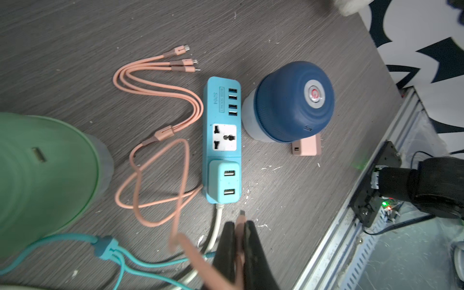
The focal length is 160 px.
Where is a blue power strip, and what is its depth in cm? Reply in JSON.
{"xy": [223, 90], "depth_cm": 21.9}
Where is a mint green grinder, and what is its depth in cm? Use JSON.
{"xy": [57, 168], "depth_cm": 10.6}
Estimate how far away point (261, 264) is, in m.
0.064
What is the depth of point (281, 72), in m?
0.175
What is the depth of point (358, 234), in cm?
34.4
